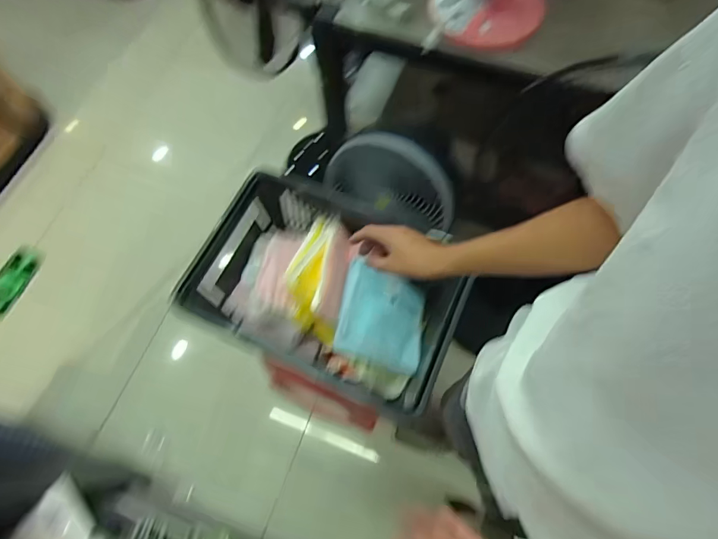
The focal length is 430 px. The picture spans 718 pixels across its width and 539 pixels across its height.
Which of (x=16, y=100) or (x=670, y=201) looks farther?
(x=16, y=100)

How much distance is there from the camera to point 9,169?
6.127 ft

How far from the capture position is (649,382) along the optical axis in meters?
0.24

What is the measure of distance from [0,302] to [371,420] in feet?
4.72

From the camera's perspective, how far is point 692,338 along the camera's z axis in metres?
0.21

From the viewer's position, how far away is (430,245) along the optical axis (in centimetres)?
59.4

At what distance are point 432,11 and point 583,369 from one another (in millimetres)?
771

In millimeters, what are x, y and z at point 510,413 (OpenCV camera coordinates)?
(139, 132, 400)

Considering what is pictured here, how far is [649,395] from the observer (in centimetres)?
24.5

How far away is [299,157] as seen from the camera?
224.0cm

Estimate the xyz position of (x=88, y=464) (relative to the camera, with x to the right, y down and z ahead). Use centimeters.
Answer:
(-80.6, 58.0, 127.6)

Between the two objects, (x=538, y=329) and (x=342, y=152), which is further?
(x=342, y=152)

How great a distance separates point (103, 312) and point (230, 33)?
64.93 inches

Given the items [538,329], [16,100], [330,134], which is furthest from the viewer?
[16,100]

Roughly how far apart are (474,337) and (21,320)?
6.415 feet

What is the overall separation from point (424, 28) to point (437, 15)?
39mm

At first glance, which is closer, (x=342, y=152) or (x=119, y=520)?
(x=342, y=152)

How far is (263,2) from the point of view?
106.9 centimetres

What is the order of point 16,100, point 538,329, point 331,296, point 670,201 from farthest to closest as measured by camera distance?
point 16,100 → point 331,296 → point 538,329 → point 670,201

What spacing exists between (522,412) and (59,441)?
1.49 metres

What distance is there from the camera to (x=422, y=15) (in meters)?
0.84

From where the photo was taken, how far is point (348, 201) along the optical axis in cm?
86.8

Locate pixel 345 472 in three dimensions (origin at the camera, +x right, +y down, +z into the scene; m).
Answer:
(-0.047, 0.669, 1.436)
